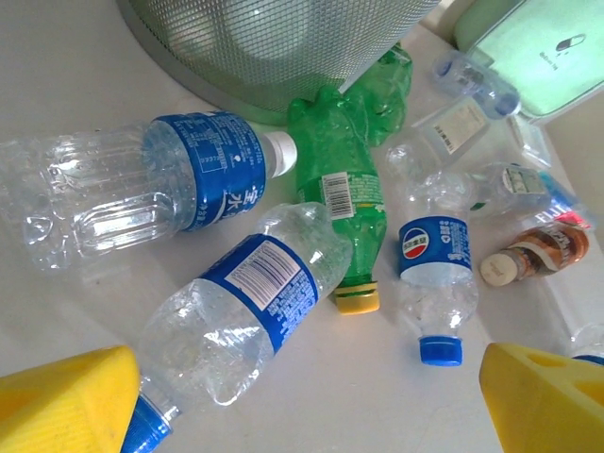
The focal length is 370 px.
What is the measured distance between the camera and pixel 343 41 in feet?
0.786

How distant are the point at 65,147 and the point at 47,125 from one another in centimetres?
8.1

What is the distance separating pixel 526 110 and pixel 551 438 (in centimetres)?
77.7

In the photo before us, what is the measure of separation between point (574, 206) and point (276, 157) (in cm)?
47.1

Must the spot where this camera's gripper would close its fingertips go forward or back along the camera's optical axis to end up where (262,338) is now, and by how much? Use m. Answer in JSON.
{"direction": "forward", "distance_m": 0.080}

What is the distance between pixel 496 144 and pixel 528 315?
0.280 metres

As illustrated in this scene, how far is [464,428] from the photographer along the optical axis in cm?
29.4

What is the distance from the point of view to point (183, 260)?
0.222m

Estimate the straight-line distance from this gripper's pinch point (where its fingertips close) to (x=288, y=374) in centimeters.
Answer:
14.8

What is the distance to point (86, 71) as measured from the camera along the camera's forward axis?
238 millimetres

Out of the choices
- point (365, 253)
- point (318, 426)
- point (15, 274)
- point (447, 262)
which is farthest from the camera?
point (447, 262)

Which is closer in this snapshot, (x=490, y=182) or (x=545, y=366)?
(x=545, y=366)

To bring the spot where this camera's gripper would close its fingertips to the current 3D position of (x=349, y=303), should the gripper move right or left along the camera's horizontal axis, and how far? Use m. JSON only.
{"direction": "right", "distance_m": 0.031}

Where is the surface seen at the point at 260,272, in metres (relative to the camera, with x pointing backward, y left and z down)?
(-0.184, 0.020, 0.023)

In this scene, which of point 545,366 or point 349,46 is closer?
point 545,366

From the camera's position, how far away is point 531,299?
43.8cm

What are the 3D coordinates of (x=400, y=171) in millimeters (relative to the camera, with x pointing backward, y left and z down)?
(-348, -92, -51)

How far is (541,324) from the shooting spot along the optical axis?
428mm

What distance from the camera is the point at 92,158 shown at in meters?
0.154

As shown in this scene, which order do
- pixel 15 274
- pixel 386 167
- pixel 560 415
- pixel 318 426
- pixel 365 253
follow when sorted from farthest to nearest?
pixel 386 167, pixel 365 253, pixel 318 426, pixel 15 274, pixel 560 415

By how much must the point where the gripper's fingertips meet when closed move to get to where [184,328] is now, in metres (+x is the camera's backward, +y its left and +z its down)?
(-0.069, 0.053, 0.010)

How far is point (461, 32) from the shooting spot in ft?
2.040

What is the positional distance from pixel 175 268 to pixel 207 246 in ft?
0.083

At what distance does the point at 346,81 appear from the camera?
0.296 meters

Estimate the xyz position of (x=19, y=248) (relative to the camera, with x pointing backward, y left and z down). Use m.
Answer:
(-0.179, 0.138, 0.011)

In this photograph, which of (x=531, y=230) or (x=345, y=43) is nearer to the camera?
(x=345, y=43)

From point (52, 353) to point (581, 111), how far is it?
3.272 feet
